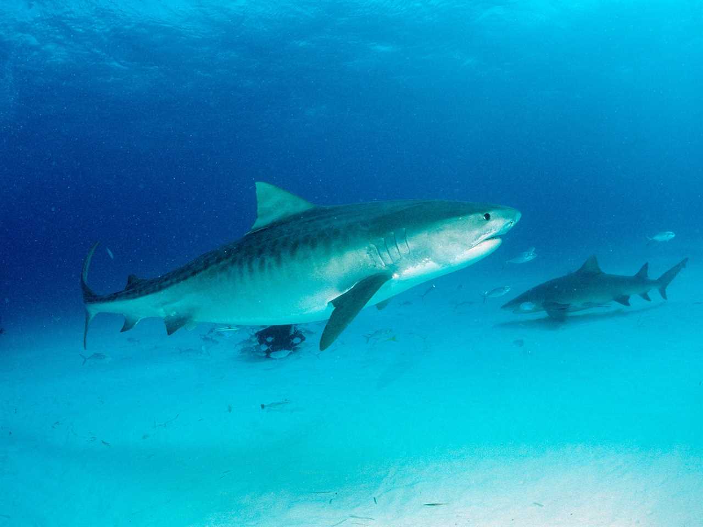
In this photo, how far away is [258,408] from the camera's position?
592cm

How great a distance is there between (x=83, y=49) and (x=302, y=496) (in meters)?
30.4

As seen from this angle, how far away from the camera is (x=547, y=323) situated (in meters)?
9.27

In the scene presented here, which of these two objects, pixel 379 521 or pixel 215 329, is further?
pixel 215 329

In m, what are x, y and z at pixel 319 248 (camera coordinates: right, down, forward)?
(-0.28, -0.13, 3.64)

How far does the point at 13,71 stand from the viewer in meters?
25.7

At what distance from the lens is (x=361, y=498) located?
3.53 meters

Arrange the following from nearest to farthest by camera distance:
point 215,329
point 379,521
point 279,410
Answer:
point 379,521, point 279,410, point 215,329

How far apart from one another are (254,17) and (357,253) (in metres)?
26.8

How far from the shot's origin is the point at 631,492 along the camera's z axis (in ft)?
10.2

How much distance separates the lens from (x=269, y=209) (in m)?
4.30

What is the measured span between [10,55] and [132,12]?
8.14 meters

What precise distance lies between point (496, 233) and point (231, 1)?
84.4ft

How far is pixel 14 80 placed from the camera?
26.9 meters

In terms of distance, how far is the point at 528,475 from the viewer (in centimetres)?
351

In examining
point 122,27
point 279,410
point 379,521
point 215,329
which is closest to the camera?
point 379,521

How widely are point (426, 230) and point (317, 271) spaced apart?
0.99 metres

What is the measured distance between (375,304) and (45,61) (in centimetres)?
3141

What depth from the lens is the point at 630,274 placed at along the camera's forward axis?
62.3 feet

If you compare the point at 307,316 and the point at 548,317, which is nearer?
the point at 307,316

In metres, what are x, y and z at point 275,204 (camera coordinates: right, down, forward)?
(-0.79, -0.61, 4.30)

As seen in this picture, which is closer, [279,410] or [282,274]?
[282,274]

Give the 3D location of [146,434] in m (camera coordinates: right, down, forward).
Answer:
(-2.76, 2.30, 5.59)
